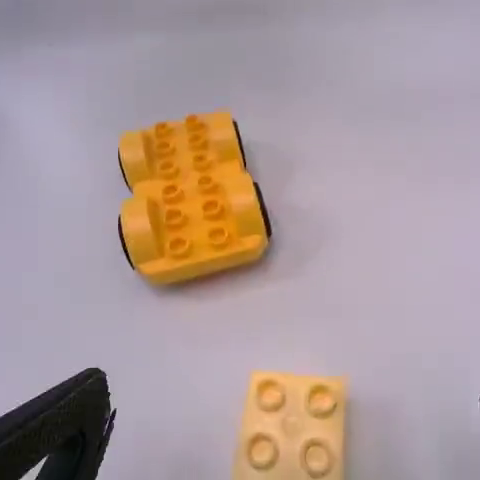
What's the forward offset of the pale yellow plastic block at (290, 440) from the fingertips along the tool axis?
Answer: 0.4 inches
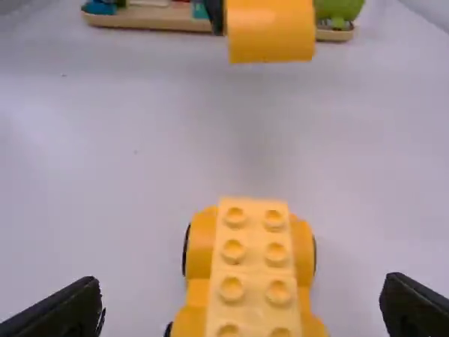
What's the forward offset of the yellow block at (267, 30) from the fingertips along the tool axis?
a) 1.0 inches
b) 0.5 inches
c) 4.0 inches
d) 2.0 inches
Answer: d)
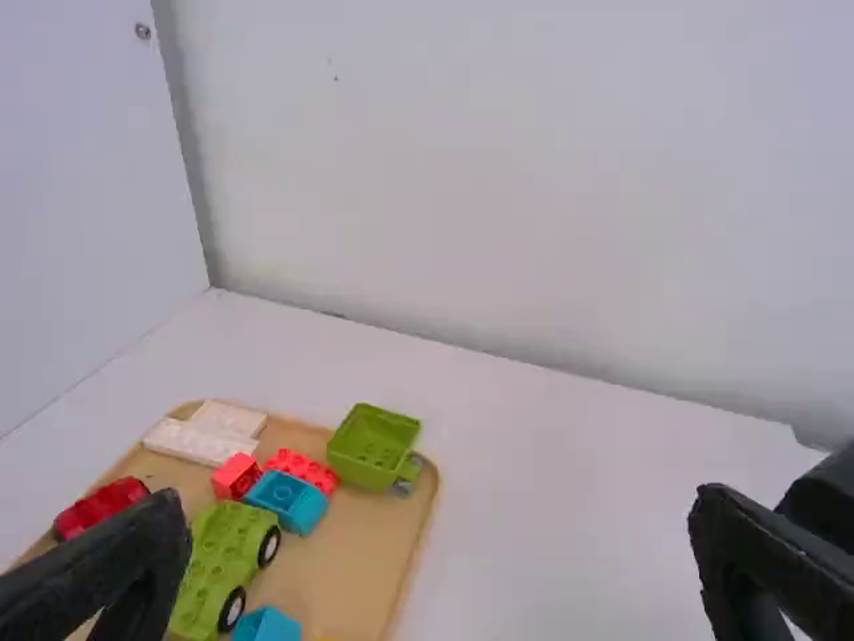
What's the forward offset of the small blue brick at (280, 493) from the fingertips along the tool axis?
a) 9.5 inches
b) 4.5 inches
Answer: a)
